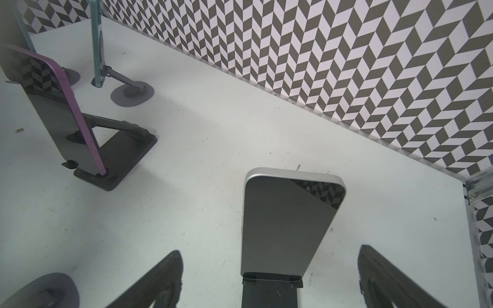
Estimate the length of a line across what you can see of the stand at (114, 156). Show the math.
Actual size ≈ 10.7 cm
Edges: (108, 190), (121, 121)
Apparent size = √((121 − 108)² + (190 − 121)²) = 70 px
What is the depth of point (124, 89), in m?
0.400
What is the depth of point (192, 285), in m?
0.219
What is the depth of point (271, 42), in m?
0.395
